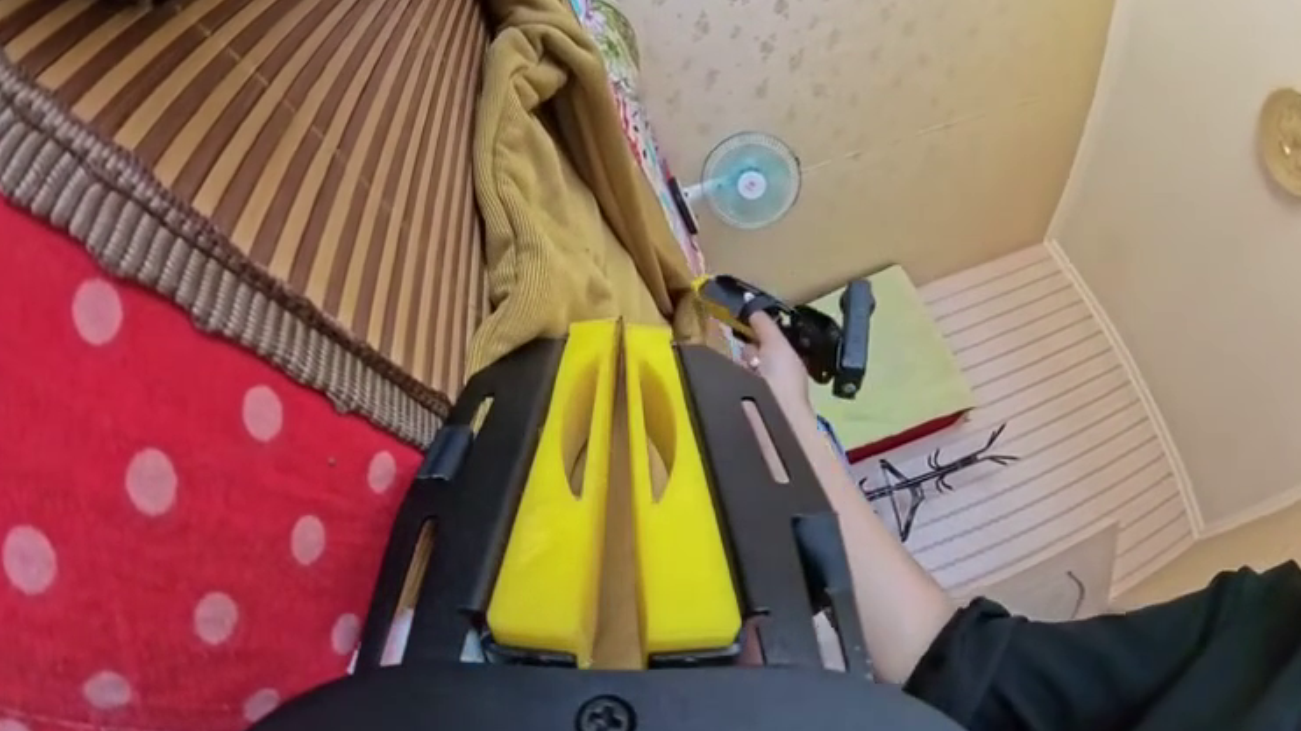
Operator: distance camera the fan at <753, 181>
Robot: about 73.5 in
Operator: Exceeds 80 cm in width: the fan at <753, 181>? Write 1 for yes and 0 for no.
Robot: 0
